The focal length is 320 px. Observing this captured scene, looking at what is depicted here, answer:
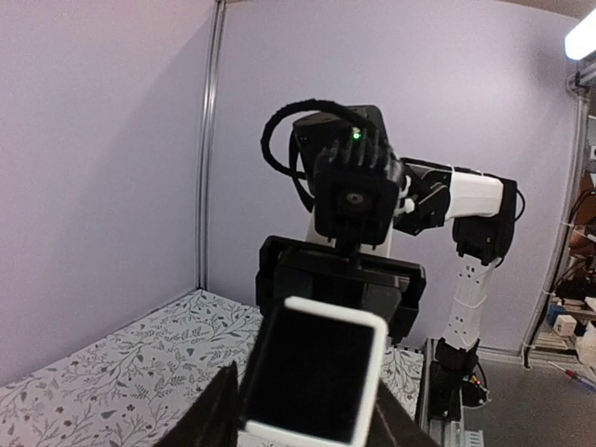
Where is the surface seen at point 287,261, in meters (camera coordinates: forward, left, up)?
(0.173, 0.004, -0.023)

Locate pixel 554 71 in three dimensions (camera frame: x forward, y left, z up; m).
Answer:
(0.542, -0.638, 0.364)

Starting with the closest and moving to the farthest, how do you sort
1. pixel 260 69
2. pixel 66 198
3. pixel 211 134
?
pixel 66 198
pixel 260 69
pixel 211 134

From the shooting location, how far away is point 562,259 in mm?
591

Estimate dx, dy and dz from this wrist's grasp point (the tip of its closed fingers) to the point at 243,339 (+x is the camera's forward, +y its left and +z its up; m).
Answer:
(0.646, 0.128, -0.244)

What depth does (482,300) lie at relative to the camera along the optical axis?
49.8cm

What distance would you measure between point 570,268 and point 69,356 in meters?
1.226

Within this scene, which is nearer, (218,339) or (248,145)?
(218,339)

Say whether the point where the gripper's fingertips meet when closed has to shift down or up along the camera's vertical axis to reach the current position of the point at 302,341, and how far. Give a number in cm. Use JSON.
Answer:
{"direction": "up", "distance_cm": 2.8}

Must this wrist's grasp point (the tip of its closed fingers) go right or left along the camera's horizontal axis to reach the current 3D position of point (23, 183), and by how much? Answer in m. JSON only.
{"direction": "left", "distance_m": 0.508}

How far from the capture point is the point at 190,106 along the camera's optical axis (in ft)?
2.788

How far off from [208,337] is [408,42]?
887 mm

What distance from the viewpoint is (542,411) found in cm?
46.2

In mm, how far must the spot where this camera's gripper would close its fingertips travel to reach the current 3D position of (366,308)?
73

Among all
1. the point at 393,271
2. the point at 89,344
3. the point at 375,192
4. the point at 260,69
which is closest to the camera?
the point at 375,192

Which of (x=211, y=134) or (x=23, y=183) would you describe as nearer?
(x=23, y=183)

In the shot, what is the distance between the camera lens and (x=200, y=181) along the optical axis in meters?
0.955

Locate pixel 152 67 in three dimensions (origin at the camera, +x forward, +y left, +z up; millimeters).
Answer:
(683, 360, 382)

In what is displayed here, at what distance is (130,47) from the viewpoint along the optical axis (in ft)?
1.977

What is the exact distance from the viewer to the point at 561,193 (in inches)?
23.22

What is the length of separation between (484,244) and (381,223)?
1.298ft

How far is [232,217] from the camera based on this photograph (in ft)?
3.148

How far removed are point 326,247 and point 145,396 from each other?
538mm

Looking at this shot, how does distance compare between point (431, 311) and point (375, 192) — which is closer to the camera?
point (375, 192)

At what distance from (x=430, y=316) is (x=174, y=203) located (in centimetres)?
78.0

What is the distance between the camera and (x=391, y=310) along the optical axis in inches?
5.95

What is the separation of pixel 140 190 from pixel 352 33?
680 millimetres
